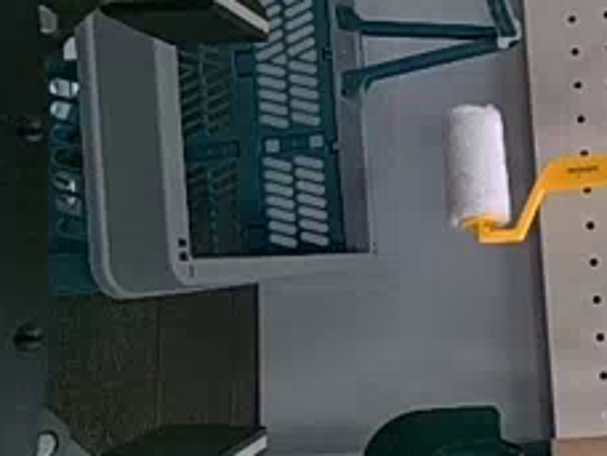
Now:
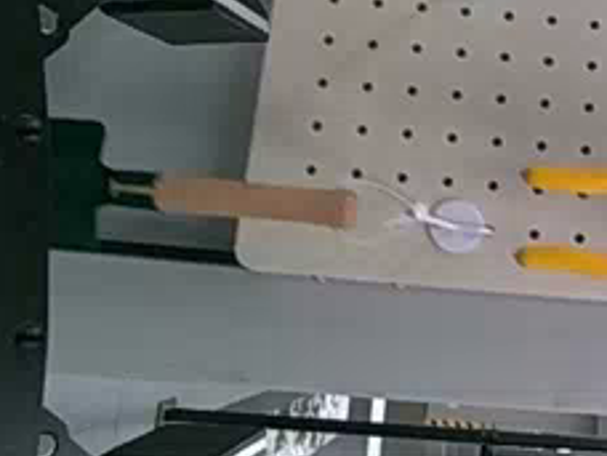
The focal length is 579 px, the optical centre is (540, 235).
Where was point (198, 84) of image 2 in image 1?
[483, 306]
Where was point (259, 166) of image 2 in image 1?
[561, 378]
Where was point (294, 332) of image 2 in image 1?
out of view
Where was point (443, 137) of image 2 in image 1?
out of view
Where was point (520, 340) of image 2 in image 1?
out of view
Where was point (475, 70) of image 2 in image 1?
out of view
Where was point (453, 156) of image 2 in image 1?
out of view
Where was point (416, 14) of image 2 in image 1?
out of view
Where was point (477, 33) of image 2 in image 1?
out of view
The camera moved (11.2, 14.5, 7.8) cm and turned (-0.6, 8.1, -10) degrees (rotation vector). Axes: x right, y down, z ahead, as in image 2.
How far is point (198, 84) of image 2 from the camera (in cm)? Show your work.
Match in image 1: (483, 306)
Lens distortion: small
Without the rotation = (483, 306) rotated by (0.6, -8.1, 10) degrees = (388, 283)
Shift in y = 283 - 84 = 199 px
Pixels from centre = 283 - 235 = 48 px
Depth = (focal length * move down - pixels from centre * move ahead) / shift = (579 * 14.5 - 48 * 7.8) / 199 = (8395.5 - 374.4) / 199 = 8021.1 / 199 = 40.3 cm
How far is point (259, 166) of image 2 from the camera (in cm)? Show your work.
Match in image 1: (561, 378)
Lens distortion: small
Without the rotation = (561, 378) rotated by (0.6, -8.1, 10) degrees = (455, 367)
Shift in y = 367 - 166 = 201 px
Pixels from centre = 367 - 235 = 132 px
Depth = (focal length * move down - pixels from centre * move ahead) / shift = (579 * 14.5 - 132 * 7.8) / 201 = (8395.5 - 1029.6) / 201 = 7365.9 / 201 = 36.6 cm
